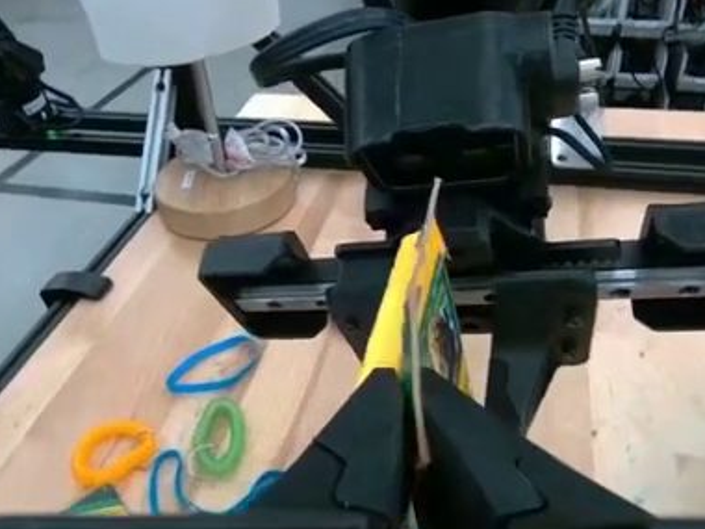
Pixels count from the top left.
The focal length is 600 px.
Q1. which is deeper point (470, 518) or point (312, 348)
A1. point (312, 348)

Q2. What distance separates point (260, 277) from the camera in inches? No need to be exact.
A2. 8 inches

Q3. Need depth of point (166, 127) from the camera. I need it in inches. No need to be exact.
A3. 25 inches

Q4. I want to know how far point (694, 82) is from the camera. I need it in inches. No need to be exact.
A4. 81 inches

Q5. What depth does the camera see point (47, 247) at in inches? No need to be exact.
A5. 83 inches

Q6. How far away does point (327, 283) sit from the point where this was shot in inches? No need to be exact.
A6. 9 inches

